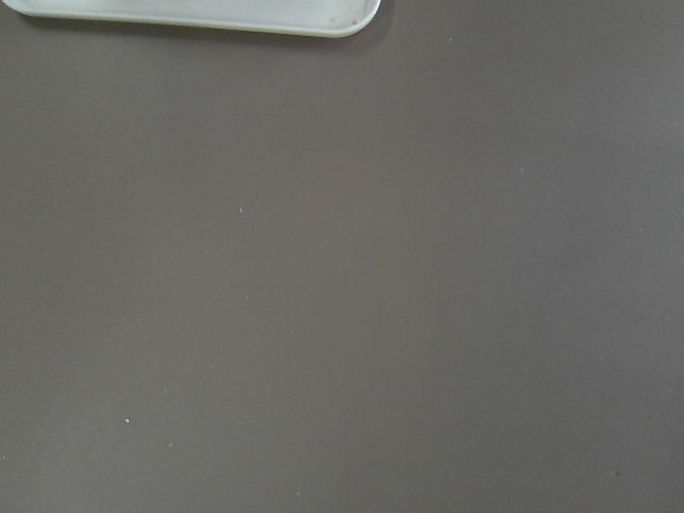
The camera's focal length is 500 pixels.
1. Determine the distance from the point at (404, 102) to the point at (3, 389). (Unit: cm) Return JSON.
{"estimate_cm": 38.0}
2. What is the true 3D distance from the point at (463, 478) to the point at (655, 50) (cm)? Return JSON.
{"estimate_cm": 34.5}
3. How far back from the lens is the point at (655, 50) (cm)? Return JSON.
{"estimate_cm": 36.6}
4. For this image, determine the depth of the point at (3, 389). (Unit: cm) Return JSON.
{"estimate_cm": 38.4}
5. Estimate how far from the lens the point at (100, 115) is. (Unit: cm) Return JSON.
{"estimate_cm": 39.1}
